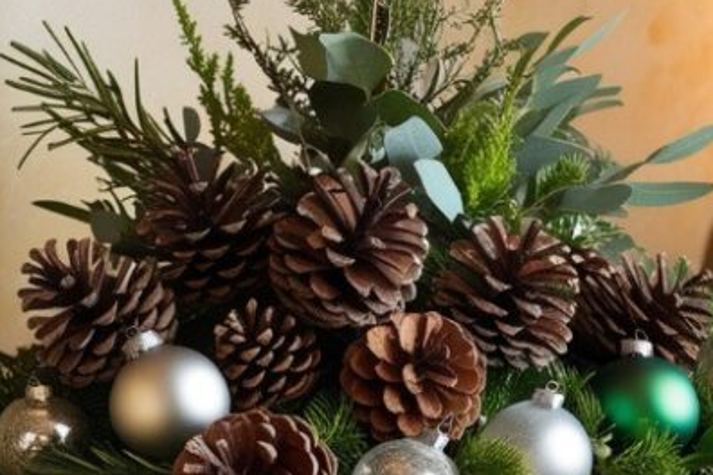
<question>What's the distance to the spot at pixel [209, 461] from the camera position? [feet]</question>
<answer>4.6 ft</answer>
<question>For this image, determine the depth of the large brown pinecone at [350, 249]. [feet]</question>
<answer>4.9 ft</answer>
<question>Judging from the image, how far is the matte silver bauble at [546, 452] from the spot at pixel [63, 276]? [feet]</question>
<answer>0.9 ft</answer>
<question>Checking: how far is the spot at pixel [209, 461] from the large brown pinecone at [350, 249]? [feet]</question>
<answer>0.5 ft</answer>
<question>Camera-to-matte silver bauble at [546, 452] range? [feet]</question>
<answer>4.9 ft</answer>
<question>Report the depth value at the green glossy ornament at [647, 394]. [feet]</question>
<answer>5.1 ft</answer>
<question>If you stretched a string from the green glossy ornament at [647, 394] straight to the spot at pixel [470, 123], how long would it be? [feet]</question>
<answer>0.6 ft</answer>
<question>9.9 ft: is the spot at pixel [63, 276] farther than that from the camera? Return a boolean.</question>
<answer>false</answer>
